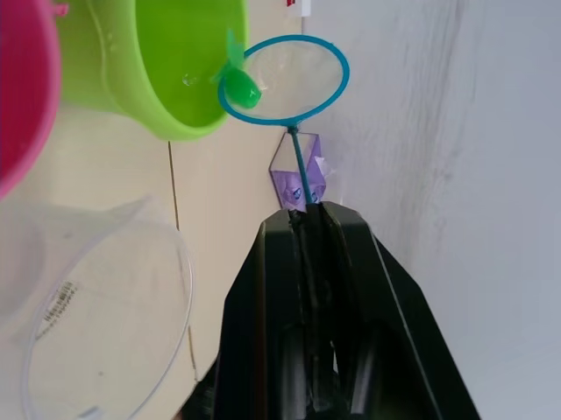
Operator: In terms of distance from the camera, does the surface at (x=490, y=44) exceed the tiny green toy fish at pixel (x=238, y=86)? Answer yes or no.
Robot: yes
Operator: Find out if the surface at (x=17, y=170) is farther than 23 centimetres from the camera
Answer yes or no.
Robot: no
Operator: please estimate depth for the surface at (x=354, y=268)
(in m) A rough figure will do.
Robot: 0.06 metres from the camera.
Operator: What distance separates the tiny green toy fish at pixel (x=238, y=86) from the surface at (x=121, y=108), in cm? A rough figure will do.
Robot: About 6 centimetres, straight-line.
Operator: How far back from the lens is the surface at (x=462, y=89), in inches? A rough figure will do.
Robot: It's about 24 inches away.
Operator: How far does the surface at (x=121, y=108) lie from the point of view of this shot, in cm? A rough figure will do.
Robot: Somewhere near 18 centimetres.
